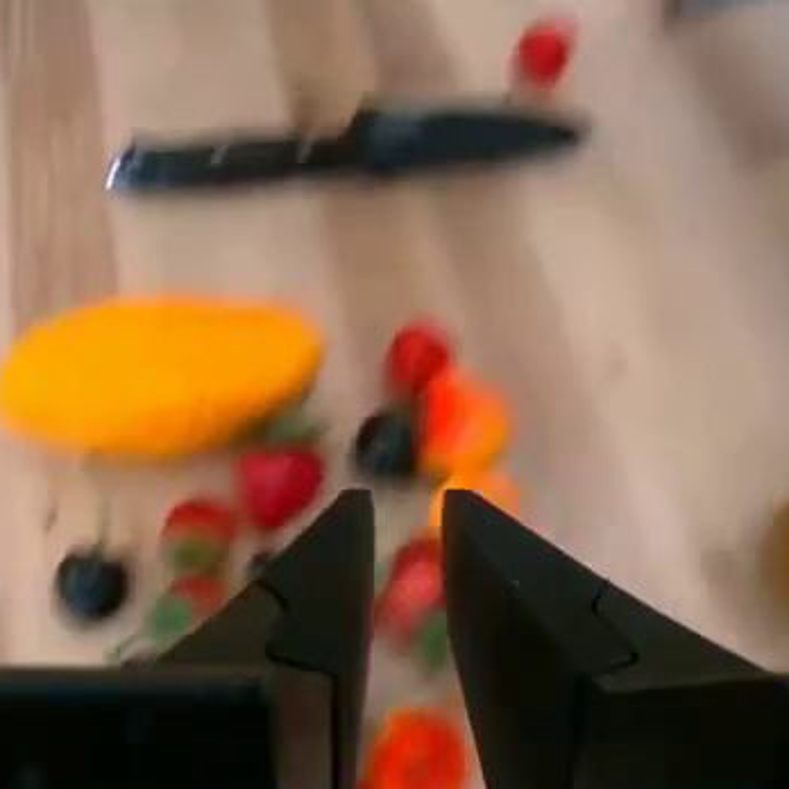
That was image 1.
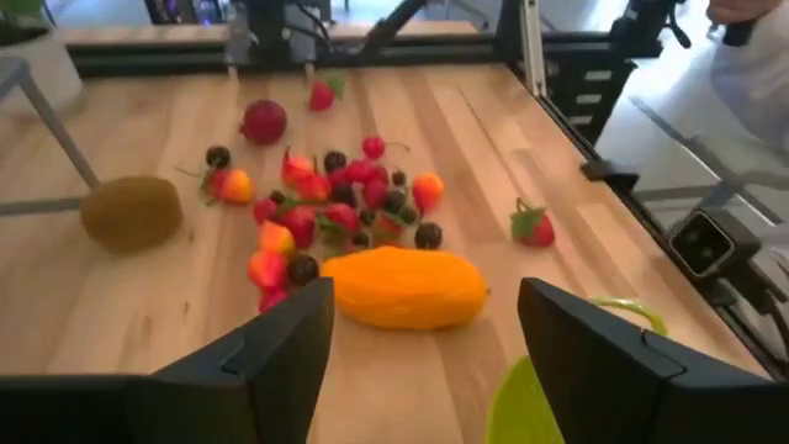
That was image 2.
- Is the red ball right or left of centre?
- left
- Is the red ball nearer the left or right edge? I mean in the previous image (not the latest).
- right
